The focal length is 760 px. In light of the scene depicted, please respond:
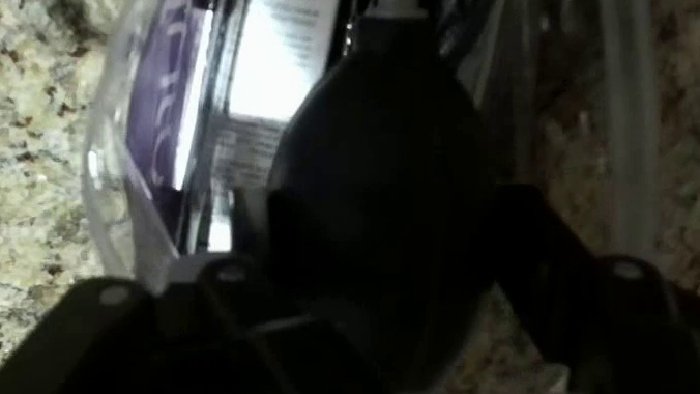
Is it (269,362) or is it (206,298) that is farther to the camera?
(206,298)

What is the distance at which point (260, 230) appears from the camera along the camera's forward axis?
5.60 inches

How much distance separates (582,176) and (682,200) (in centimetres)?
3.4

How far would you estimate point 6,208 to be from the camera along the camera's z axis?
24.8 cm

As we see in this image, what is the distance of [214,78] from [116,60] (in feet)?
0.21

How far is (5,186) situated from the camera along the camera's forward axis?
0.24 m

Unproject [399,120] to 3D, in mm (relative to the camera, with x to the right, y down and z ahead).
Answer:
(9, -15, 152)

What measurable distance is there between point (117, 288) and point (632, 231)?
0.15 meters

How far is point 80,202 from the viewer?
10.26 inches

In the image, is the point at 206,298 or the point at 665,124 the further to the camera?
the point at 665,124

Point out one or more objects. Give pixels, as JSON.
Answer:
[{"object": "clear plastic bag", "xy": [158, 87]}]

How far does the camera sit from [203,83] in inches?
7.50

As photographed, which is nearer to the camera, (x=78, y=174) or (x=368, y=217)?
(x=368, y=217)

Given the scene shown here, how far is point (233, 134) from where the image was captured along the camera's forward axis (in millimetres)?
193

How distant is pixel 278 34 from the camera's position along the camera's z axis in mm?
186

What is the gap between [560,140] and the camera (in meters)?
0.21

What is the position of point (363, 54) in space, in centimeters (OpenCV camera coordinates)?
(0.3, -2.9, 15.5)
